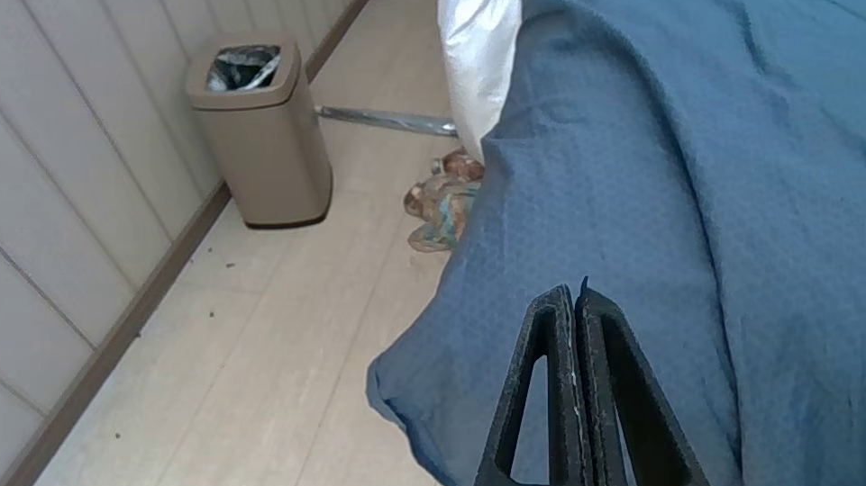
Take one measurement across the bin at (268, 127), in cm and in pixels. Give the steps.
Physical span ≈ 20.3 cm
Opposite edges: (209, 144), (316, 114)
Span in the image = √((316 − 209)² + (144 − 114)²) = 111 px
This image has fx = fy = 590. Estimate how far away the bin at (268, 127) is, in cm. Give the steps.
Distance from the camera = focal length × physical span / span in the image = 590 × 20.3 / 111 = 107.9 cm
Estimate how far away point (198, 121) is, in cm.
112.7
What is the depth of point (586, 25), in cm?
44.5
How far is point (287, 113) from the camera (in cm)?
103.8
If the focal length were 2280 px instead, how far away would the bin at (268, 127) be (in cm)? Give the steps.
Distance from the camera = focal length × physical span / span in the image = 2280 × 20.3 / 111 = 417.0 cm
